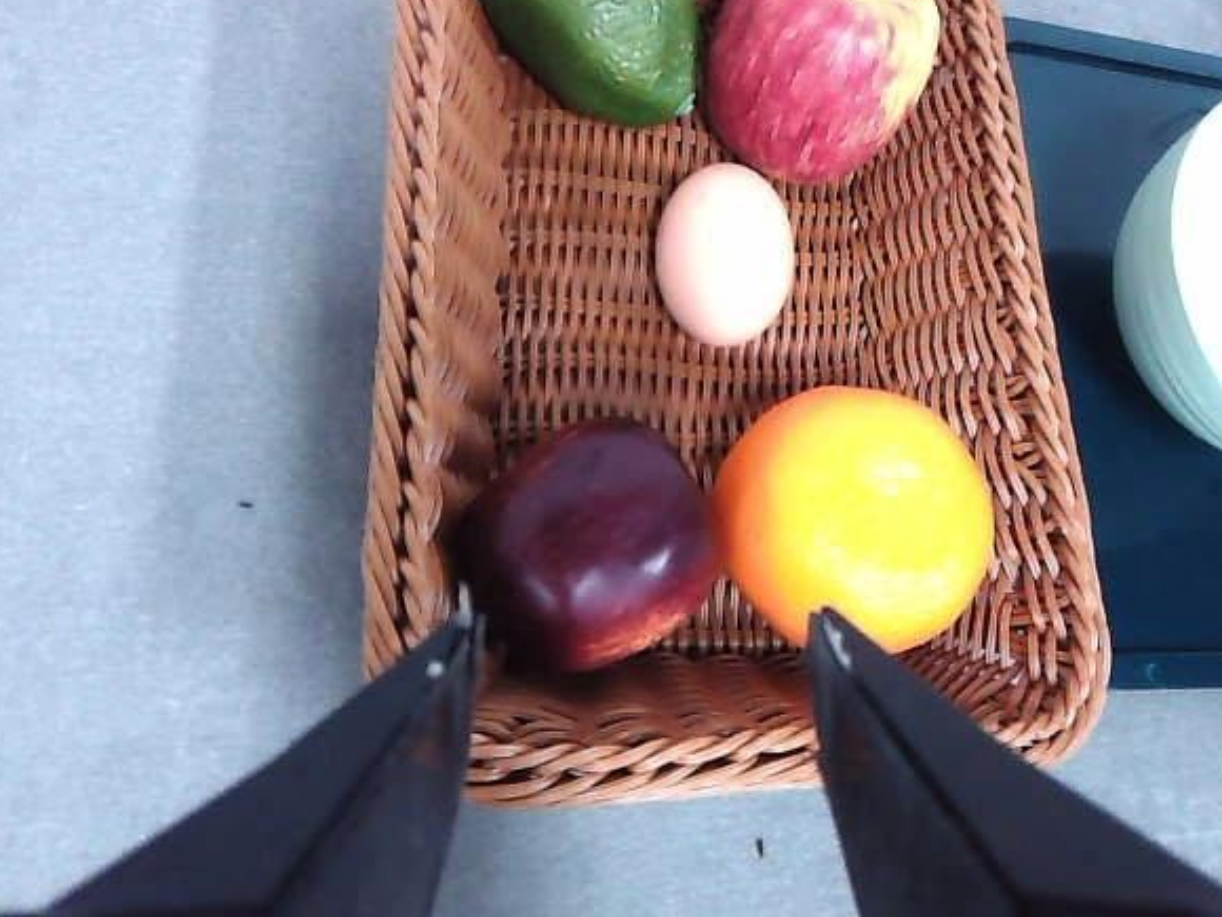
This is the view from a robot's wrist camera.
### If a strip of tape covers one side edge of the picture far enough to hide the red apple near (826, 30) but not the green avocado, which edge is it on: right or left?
Right

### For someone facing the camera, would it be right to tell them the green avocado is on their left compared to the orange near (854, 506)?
No

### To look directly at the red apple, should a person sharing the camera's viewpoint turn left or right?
Right

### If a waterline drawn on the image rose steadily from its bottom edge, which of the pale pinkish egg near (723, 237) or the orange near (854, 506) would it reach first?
The orange

